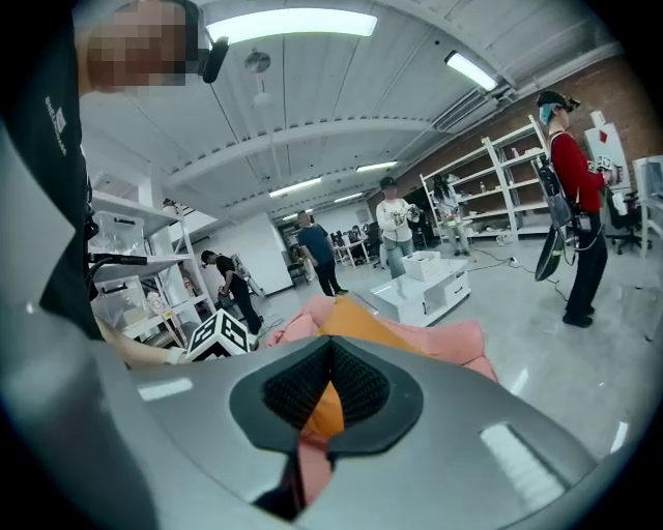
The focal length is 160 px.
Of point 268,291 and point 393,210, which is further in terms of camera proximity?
point 268,291

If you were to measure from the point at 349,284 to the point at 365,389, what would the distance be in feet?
11.299

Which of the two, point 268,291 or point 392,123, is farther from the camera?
point 268,291

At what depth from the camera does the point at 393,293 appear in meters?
1.407

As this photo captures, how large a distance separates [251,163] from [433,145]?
4.495 meters

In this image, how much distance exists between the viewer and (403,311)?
1.223 m

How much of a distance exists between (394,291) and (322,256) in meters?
1.420

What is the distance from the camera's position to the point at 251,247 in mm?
4536

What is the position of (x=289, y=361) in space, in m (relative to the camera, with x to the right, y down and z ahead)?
(-0.024, 0.058, 0.077)

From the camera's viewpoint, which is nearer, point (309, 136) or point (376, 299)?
point (376, 299)

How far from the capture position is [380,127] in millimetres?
2188

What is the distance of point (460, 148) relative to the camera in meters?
2.644

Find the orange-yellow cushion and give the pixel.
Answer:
[368, 330]

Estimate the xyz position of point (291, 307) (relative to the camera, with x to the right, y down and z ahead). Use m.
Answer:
(-0.849, 1.046, 3.179)

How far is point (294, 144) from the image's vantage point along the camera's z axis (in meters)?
2.312

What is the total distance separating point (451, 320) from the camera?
49.42 inches

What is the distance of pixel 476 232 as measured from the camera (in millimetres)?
2697

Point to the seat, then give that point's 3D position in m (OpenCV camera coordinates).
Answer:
(461, 343), at (0.506, 0.331, 0.465)

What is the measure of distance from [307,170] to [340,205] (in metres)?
2.004
